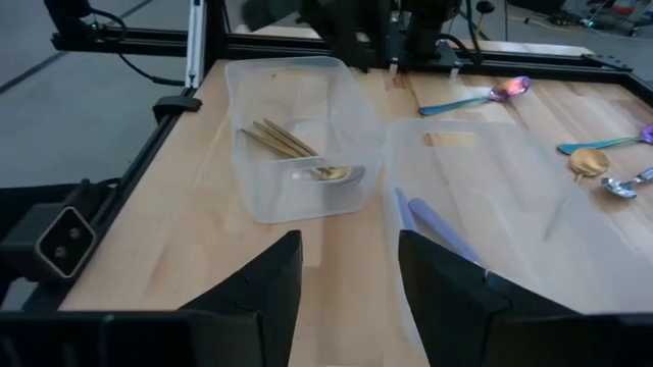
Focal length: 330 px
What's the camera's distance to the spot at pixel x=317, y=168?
28.7 cm
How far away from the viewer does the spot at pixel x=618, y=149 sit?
44.2 cm
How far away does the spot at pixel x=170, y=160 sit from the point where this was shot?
37.6 cm
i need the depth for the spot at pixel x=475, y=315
6.5 cm
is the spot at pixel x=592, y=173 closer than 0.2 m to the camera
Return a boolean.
False
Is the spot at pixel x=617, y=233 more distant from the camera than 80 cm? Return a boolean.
False
